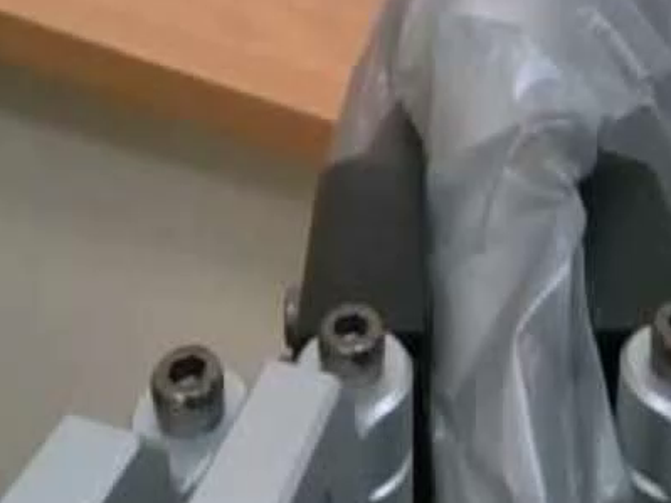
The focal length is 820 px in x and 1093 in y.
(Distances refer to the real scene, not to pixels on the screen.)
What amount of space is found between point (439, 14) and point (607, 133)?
0.027 meters

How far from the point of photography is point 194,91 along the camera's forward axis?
0.828ft

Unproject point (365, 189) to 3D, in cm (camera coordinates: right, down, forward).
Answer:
(0.5, -0.7, 11.9)

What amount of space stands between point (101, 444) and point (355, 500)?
0.090ft

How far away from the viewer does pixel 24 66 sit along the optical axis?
0.242 metres

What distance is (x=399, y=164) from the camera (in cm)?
12.1

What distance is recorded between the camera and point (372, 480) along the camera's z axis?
0.314ft

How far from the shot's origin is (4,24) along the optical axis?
0.238 meters

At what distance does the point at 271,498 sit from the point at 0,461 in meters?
0.261

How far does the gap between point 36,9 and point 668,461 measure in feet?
0.696

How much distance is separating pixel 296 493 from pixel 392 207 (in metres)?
0.045

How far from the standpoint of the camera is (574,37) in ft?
0.357

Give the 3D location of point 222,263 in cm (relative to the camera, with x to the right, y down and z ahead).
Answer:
(-3.9, 0.2, 29.4)

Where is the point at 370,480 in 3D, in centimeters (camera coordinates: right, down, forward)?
(0.4, 1.9, 9.6)

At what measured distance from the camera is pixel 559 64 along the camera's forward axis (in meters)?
0.108

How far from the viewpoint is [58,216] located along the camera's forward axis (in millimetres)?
277

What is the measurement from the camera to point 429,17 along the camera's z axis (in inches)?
4.65
